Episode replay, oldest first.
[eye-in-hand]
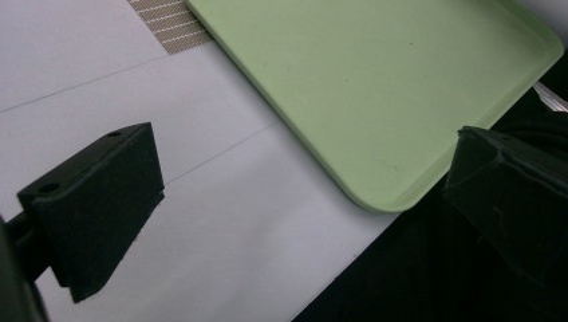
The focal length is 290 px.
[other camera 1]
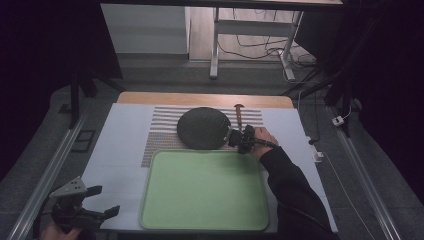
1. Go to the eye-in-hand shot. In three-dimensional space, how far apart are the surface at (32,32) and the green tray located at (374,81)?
26.3 cm
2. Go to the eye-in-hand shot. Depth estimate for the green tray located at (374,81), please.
25.9 cm
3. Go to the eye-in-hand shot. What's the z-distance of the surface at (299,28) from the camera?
26.7 cm
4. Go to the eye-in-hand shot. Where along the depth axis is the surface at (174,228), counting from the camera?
16.7 cm
